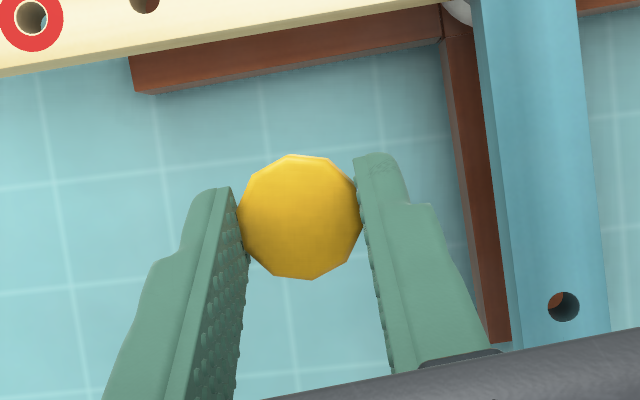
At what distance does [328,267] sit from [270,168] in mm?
28

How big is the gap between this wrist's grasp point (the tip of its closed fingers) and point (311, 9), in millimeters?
76

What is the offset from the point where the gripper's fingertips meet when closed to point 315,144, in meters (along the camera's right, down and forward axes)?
(0.003, -0.026, 0.106)

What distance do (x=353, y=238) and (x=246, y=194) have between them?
2.8 cm

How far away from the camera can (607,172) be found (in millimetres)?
253

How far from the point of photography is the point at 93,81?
0.262 metres

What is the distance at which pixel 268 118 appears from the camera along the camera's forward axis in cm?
25.9

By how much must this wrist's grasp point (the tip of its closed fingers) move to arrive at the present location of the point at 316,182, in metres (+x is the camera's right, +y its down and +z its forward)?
(0.004, -0.005, -0.011)

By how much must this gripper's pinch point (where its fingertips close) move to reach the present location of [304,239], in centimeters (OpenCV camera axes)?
(0.1, 0.9, -0.9)

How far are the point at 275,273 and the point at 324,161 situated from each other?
30 mm

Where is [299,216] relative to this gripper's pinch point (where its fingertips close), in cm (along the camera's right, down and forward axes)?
(0.0, 0.3, -1.0)

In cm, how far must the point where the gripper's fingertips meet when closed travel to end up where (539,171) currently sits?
9.0

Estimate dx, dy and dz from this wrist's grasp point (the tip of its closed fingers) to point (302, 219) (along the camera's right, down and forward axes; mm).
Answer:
(1, 4, -10)

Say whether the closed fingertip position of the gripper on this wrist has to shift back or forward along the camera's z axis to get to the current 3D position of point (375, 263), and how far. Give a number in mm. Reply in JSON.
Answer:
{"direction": "back", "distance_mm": 47}

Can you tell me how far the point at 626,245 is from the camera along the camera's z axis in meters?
0.256

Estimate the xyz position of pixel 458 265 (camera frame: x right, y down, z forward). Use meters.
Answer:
(0.062, 0.029, 0.261)

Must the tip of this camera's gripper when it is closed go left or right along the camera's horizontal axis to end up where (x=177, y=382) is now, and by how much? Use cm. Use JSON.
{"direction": "left", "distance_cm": 1.7}

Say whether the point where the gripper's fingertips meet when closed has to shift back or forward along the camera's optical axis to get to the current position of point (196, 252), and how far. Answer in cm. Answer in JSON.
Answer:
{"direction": "back", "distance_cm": 3.1}

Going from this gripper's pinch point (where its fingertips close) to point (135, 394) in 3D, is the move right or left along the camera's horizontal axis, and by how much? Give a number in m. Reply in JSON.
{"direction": "left", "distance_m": 0.023}

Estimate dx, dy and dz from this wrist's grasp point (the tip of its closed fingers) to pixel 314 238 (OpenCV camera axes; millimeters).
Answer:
(4, 8, -9)
